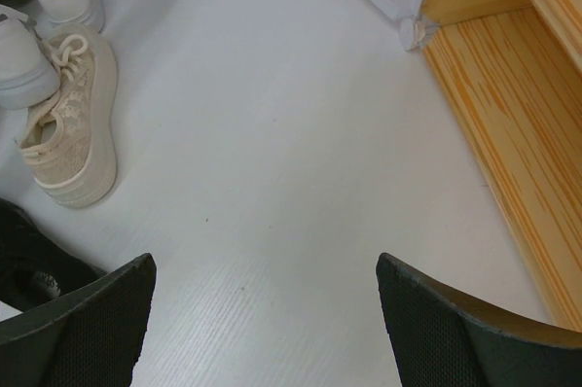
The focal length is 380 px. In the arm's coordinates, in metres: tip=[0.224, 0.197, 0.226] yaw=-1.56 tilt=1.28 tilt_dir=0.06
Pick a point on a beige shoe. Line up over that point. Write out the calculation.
Beige shoe: at (68, 136)
Spot straight below the gripper: (305, 326)
Error right in the picture ≈ -0.228 m
Error up in the picture ≈ 0.182 m
Picture right, in the arm's axes = (cos(yaw), sin(yaw)) = (cos(-1.56), sin(-1.56)) = (0.011, -1.000)
Picture up, in the arm's axes = (-sin(yaw), cos(yaw)) = (1.000, 0.011)
Move = error right × picture right + error up × picture up = -0.228 × (0.011, -1.000) + 0.182 × (1.000, 0.011) = (0.179, 0.230) m
Goal = tip + move = (0.224, 0.197) + (0.179, 0.230) = (0.403, 0.427) m
Distance to move = √(0.179² + 0.230²) = 0.291 m
Lined up before the move (within 0.02 m)? 0.291 ≥ 0.02, so no
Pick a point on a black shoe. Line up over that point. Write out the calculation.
Black shoe: at (8, 254)
Spot straight below the gripper: (305, 326)
Error right in the picture ≈ -0.272 m
Error up in the picture ≈ 0.064 m
Picture right, in the arm's axes = (cos(yaw), sin(yaw)) = (cos(-1.56), sin(-1.56)) = (0.011, -1.000)
Picture up, in the arm's axes = (-sin(yaw), cos(yaw)) = (1.000, 0.011)
Move = error right × picture right + error up × picture up = -0.272 × (0.011, -1.000) + 0.064 × (1.000, 0.011) = (0.061, 0.273) m
Goal = tip + move = (0.224, 0.197) + (0.061, 0.273) = (0.285, 0.470) m
Distance to move = √(0.061² + 0.273²) = 0.280 m
Lined up before the move (within 0.02 m)? 0.280 ≥ 0.02, so no
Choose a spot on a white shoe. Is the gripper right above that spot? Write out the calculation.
White shoe: at (3, 53)
Spot straight below the gripper: (305, 326)
Error right in the picture ≈ -0.273 m
Error up in the picture ≈ 0.246 m
Picture right, in the arm's axes = (cos(yaw), sin(yaw)) = (cos(-1.56), sin(-1.56)) = (0.011, -1.000)
Picture up, in the arm's axes = (-sin(yaw), cos(yaw)) = (1.000, 0.011)
Move = error right × picture right + error up × picture up = -0.273 × (0.011, -1.000) + 0.246 × (1.000, 0.011) = (0.243, 0.276) m
Goal = tip + move = (0.224, 0.197) + (0.243, 0.276) = (0.467, 0.473) m
Distance to move = √(0.243² + 0.276²) = 0.368 m
Lined up (within 0.02 m)? 0.368 ≥ 0.02, so no
